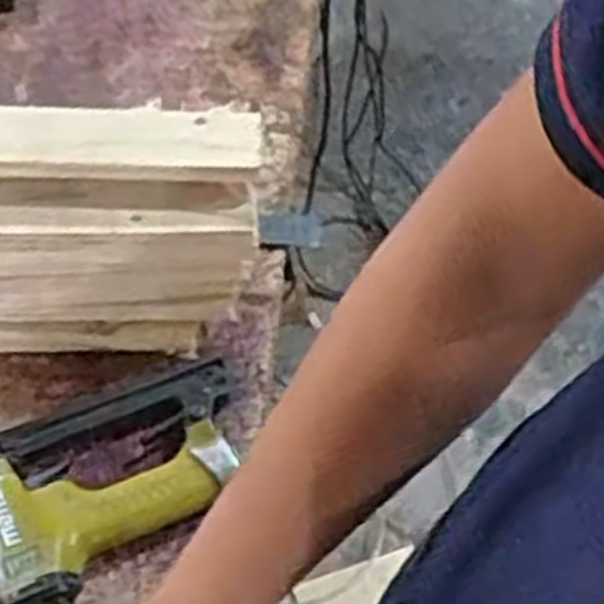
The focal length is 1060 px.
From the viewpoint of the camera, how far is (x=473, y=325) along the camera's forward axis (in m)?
0.439

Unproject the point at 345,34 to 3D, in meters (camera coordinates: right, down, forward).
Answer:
(0.063, -0.391, 1.594)

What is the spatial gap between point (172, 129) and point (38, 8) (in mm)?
330

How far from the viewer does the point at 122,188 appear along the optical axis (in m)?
0.633

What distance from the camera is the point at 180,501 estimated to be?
627 millimetres

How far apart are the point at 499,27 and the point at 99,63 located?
1052mm

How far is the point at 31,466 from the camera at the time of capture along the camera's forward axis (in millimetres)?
653

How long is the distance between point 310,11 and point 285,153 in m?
0.186

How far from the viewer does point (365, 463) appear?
456 millimetres

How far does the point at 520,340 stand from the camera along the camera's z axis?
0.452 metres

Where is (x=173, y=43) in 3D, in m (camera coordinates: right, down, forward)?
(-0.106, -0.211, 0.889)

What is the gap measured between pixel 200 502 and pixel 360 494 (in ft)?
0.639

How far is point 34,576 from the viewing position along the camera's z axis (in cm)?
57.6

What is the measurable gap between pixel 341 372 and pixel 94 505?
0.234 m

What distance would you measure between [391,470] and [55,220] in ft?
0.917

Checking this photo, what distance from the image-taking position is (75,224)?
24.87 inches

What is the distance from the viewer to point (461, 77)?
1729mm

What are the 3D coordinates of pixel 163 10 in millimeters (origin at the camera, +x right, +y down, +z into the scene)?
(-118, -245, 913)
